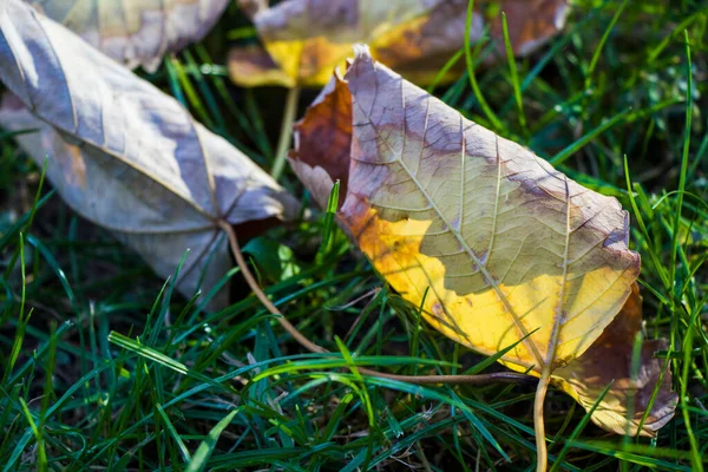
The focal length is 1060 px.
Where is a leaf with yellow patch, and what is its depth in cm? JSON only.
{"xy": [471, 227], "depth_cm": 24.9}
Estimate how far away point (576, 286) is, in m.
0.241
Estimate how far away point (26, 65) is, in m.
0.278
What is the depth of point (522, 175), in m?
0.246
